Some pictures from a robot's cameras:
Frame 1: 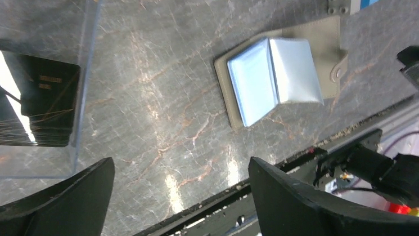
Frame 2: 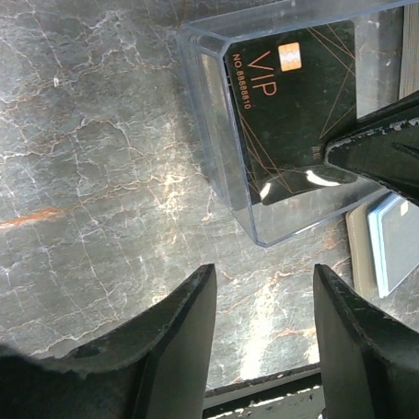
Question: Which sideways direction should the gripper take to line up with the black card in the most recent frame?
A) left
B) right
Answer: B

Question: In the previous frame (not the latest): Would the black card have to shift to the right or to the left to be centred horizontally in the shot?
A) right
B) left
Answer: A

